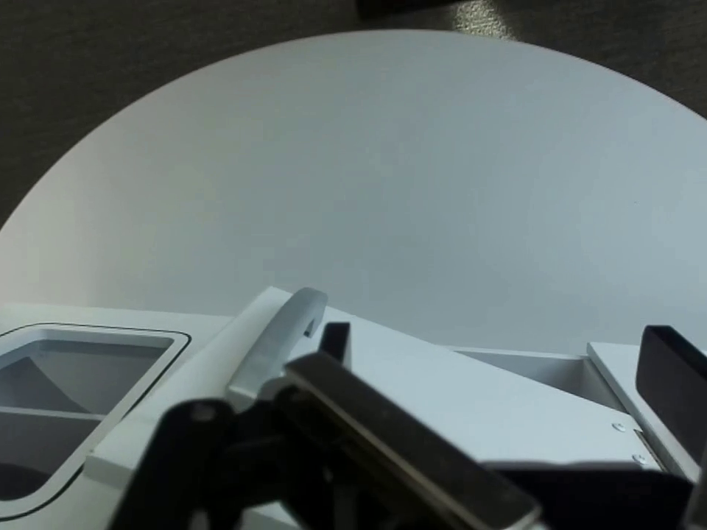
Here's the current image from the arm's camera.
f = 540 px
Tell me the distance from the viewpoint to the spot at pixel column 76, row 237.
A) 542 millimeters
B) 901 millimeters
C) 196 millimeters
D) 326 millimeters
A
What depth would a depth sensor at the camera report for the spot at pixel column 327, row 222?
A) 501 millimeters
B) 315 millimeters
A
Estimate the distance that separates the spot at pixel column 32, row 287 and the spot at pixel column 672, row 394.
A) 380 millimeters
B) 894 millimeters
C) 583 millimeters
C
